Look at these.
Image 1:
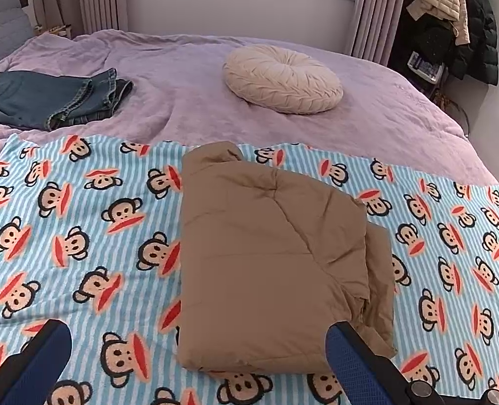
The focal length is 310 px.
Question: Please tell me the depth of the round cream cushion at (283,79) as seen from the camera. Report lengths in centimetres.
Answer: 78.4

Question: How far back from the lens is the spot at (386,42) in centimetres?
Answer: 164.0

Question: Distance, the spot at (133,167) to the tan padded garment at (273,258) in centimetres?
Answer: 37.2

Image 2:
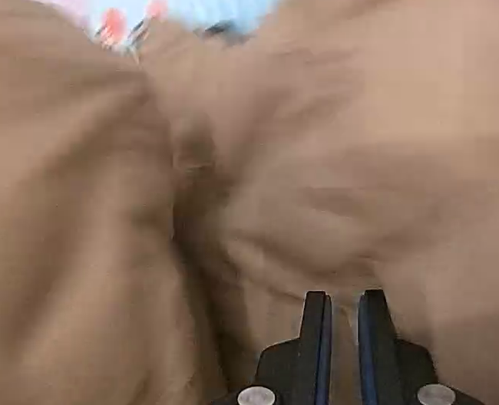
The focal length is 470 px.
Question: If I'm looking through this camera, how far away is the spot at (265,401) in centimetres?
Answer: 7.5

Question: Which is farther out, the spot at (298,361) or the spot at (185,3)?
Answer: spot at (185,3)

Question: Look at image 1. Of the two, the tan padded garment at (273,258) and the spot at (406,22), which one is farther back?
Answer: spot at (406,22)

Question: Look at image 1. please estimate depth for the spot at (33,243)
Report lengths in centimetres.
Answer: 43.0

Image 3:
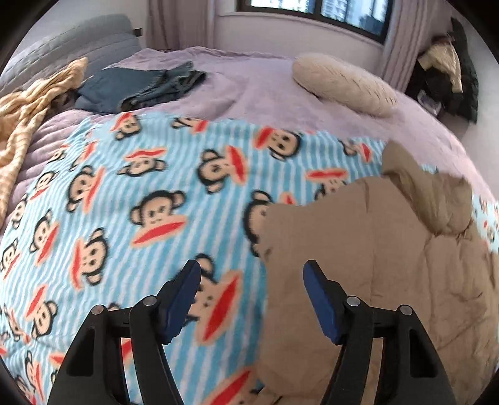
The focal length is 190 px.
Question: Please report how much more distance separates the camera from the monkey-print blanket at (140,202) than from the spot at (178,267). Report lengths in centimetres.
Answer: 3.8

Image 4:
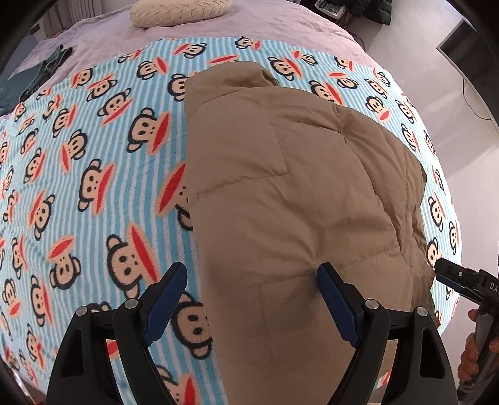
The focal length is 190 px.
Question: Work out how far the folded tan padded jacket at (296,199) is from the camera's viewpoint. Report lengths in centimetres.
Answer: 12.5

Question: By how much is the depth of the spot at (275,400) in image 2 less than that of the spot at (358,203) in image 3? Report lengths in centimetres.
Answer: 11.3

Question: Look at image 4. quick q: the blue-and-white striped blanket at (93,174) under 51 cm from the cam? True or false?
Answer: True

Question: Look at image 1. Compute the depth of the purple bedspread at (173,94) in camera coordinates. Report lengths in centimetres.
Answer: 85.1

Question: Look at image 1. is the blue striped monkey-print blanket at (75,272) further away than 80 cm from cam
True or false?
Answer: False

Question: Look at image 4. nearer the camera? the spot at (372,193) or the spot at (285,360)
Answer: spot at (285,360)

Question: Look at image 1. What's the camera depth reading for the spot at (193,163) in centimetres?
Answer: 50.2

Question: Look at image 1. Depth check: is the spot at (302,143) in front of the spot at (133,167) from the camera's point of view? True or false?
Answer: False

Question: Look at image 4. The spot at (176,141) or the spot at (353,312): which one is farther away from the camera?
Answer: spot at (176,141)

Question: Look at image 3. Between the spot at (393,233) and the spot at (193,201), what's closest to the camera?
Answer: spot at (393,233)

